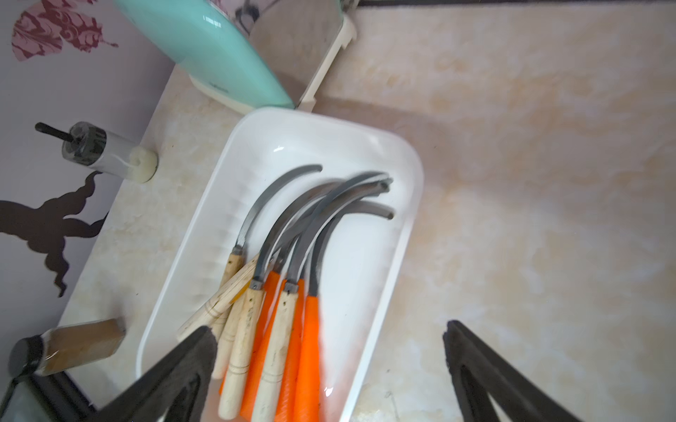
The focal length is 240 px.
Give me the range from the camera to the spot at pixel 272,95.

About 29.1 centimeters

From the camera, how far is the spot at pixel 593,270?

About 22.4 centimeters

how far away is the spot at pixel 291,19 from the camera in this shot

About 26.2 centimeters

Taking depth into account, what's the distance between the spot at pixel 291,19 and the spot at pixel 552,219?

About 34.1 centimeters

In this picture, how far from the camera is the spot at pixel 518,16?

About 30.3 centimeters

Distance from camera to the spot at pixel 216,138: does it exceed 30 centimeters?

Yep

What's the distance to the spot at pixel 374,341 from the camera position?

About 20.7 centimeters

